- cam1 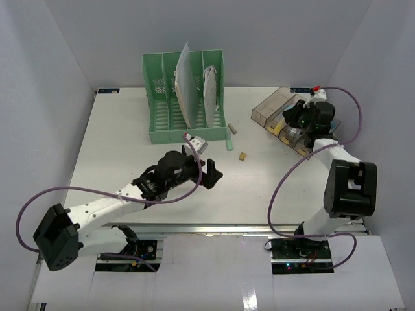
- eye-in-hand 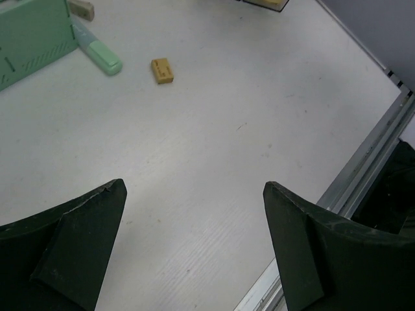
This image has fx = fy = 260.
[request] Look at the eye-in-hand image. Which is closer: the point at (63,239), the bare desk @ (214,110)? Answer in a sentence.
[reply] The nearer one is the point at (63,239).
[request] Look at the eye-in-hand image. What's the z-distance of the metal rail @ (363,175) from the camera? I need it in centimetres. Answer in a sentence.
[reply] It's roughly 40.9 centimetres from the lens.
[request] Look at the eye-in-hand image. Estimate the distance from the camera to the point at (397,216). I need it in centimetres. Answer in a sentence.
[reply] The point at (397,216) sits about 39.2 centimetres away.
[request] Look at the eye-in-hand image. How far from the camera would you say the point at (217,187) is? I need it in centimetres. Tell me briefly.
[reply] 33.0 centimetres or so.
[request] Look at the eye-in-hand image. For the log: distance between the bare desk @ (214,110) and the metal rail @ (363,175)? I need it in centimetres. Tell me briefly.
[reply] approx 26.6 centimetres
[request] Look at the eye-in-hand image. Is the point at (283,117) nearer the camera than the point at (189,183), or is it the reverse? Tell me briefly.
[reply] The point at (189,183), it seems.
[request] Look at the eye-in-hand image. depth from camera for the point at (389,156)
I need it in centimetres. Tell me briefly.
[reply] Looks like 43.3 centimetres.
